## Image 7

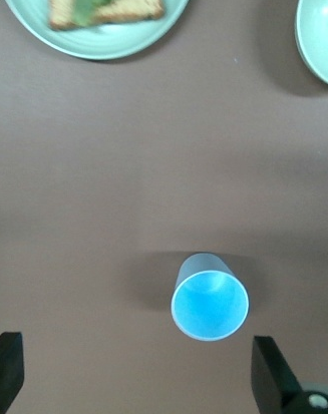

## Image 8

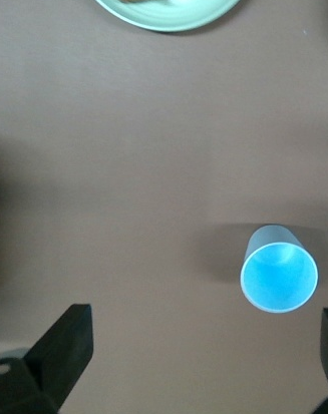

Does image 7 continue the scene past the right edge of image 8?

Yes.

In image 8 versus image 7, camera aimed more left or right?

Left.

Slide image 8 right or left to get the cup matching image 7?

Left.

